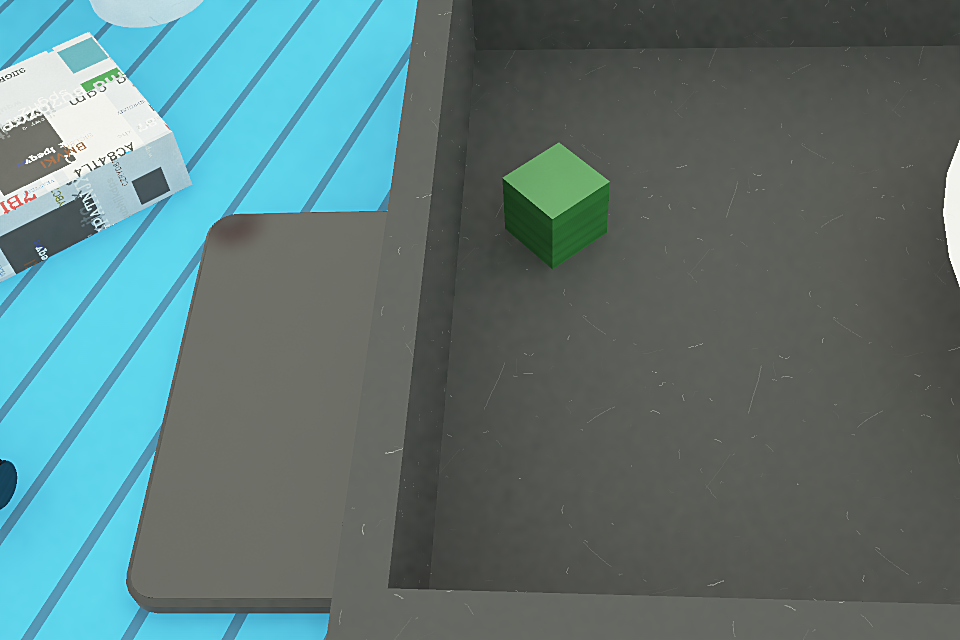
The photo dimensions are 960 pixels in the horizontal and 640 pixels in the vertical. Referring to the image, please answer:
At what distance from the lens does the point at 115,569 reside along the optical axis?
0.33m

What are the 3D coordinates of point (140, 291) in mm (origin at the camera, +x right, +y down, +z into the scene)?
(-124, -10, 395)

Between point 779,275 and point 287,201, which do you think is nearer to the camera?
point 779,275

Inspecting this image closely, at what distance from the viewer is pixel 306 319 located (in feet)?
1.22

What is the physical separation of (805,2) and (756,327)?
0.500 ft

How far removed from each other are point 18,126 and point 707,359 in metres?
0.27

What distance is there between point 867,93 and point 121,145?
29.2 centimetres

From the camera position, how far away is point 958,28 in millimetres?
442

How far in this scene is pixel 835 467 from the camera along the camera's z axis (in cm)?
33.3

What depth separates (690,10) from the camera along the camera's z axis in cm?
44.2

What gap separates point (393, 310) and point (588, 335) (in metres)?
0.10

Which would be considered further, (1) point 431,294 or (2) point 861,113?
(2) point 861,113

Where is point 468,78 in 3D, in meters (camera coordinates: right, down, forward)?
(-0.005, -0.096, 0.431)

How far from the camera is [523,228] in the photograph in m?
0.39

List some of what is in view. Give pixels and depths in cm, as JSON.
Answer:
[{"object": "phone", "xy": [261, 418], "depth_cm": 34.9}]

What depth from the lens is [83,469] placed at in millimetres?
350

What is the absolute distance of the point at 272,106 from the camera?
453 mm

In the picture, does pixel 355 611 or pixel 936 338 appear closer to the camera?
pixel 355 611
